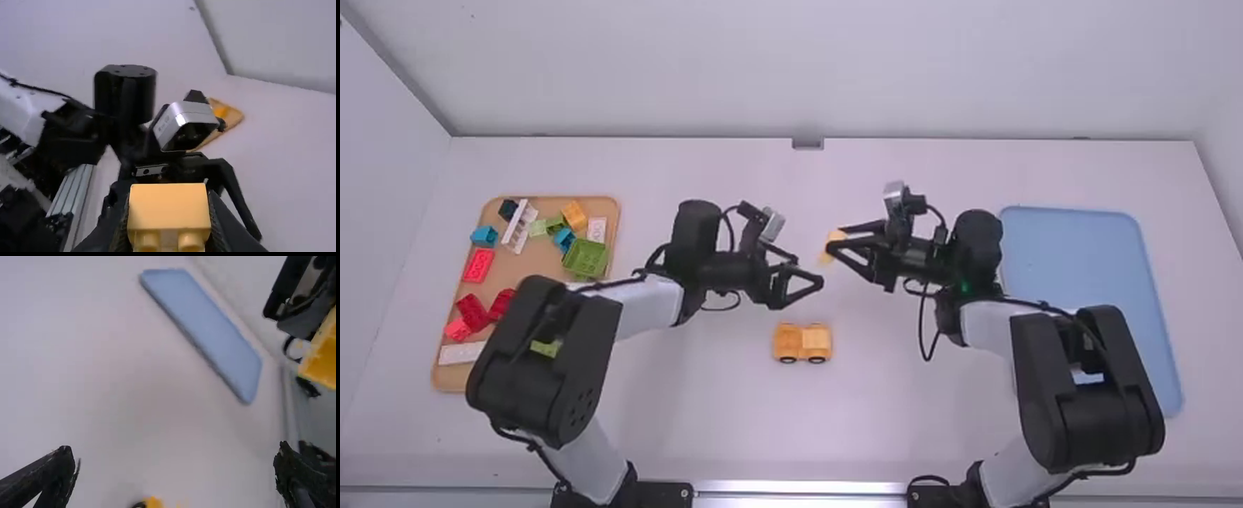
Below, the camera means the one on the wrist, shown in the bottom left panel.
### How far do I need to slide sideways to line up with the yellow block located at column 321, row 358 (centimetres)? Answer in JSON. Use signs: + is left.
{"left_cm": -9.5}

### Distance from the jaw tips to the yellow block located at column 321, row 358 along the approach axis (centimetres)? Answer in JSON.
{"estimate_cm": 5.3}

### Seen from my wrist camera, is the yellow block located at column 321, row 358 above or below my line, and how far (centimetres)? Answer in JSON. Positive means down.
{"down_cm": -3.0}

